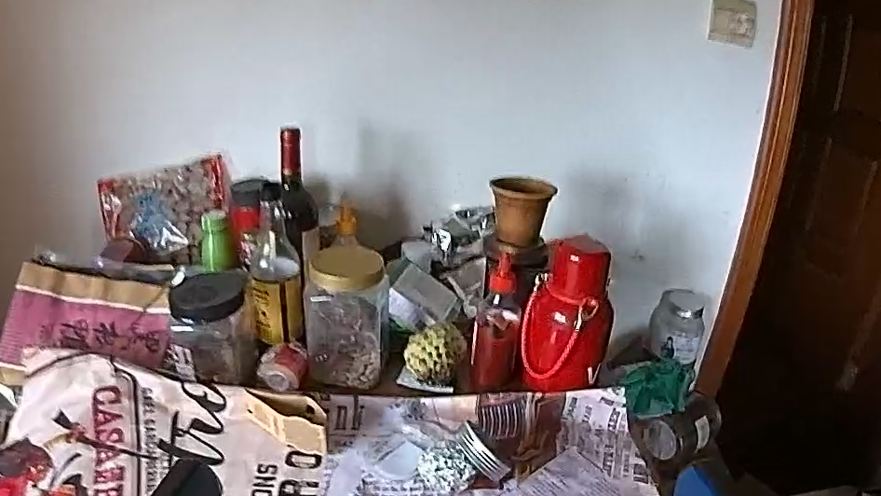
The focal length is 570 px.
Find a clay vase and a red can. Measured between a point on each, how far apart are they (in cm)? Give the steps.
Clay vase: pixel (521, 199), depth ~ 67.9 cm
Red can: pixel (567, 317), depth ~ 63.1 cm
Gap across the image ~ 14.7 cm
Depth gap = 67.9 - 63.1 = 4.8 cm
Total distance = sqrt(gap across the image**2 + depth gap**2) = sqrt(14.7**2 + 4.8**2) = 15.5 cm
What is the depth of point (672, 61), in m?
0.817
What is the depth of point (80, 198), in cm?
84.5
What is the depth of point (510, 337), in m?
0.702
